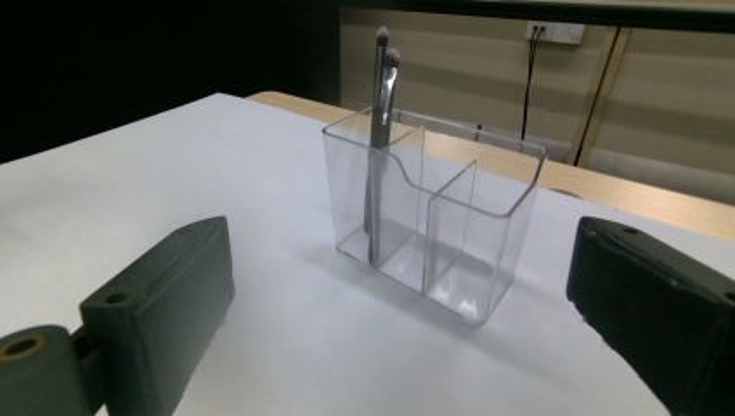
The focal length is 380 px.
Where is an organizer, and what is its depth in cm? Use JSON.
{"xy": [432, 212], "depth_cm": 21.2}
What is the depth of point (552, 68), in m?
1.29
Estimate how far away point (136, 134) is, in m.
0.50
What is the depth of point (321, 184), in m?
0.38
